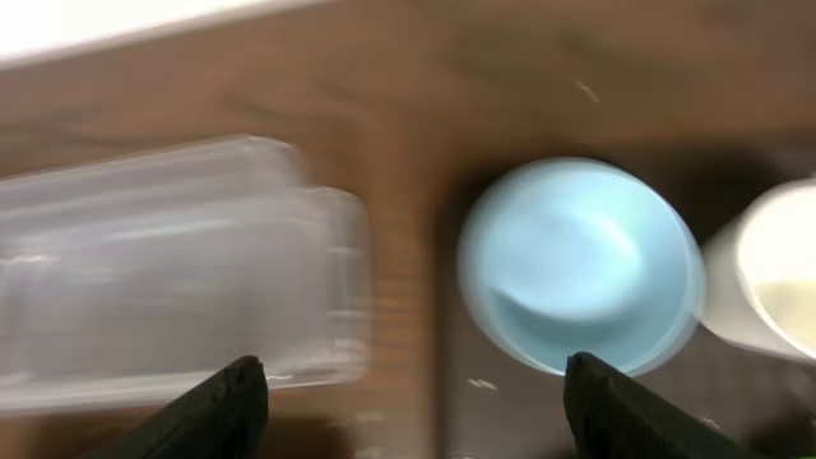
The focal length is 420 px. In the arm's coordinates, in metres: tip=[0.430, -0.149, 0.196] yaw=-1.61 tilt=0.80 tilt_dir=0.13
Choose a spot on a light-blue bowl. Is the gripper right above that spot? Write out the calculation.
Light-blue bowl: at (582, 265)
Spot straight below the gripper: (458, 373)
Error right in the picture ~ 0.087 m
Error up in the picture ~ 0.069 m
Picture right, in the arm's axes = (cos(yaw), sin(yaw)) = (cos(-1.61), sin(-1.61)) = (-0.039, -0.999)
Picture up, in the arm's axes = (-sin(yaw), cos(yaw)) = (0.999, -0.039)
Move = error right * picture right + error up * picture up = 0.087 * (-0.039, -0.999) + 0.069 * (0.999, -0.039) = (0.066, -0.090) m
New position = tip + move = (0.430, -0.149) + (0.066, -0.090) = (0.496, -0.239) m
Distance to move = sqrt(0.066**2 + (-0.090)**2) = 0.112 m
Lined up (within 0.02 m)? 0.112 >= 0.02, so no
